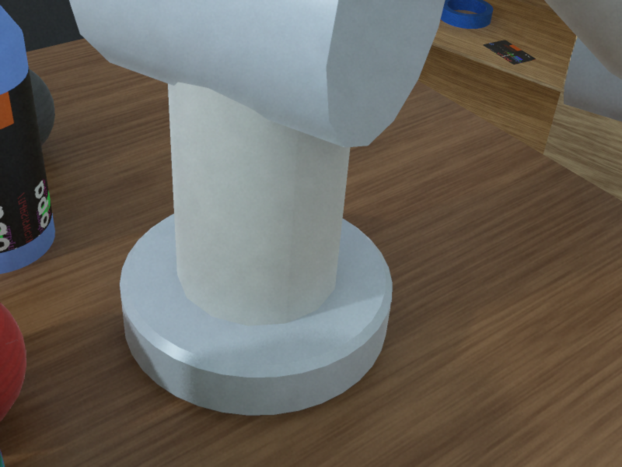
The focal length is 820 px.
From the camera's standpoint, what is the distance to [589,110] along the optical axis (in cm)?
54.8

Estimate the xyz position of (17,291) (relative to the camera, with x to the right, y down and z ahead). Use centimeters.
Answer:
(-16.5, 3.3, 46.4)

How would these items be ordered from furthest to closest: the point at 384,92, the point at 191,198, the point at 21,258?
the point at 21,258 > the point at 191,198 > the point at 384,92

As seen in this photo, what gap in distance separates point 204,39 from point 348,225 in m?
0.193

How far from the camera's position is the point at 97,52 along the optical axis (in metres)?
0.701

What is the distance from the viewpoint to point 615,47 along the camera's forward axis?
45.1cm

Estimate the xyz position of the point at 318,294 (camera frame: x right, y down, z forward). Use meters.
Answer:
(0.004, 0.030, 0.410)

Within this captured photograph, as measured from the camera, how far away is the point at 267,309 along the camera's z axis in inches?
15.75

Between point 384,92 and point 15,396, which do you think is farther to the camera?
point 15,396

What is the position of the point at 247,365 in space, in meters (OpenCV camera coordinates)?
(-0.030, 0.062, 0.385)

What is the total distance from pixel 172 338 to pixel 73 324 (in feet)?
0.266

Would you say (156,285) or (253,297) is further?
(156,285)

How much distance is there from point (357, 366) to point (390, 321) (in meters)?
0.059

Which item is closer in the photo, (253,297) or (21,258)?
(253,297)

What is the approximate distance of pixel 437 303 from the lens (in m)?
0.478

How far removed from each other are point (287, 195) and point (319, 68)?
8.8 centimetres

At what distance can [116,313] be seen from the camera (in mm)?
456

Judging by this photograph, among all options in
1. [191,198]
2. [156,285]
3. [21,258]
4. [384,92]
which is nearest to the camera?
[384,92]

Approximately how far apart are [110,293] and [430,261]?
0.192 metres

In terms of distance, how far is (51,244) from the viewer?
0.498m

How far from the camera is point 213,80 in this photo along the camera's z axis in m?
0.317

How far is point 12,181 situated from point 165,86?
0.237m

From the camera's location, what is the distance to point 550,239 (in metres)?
0.534
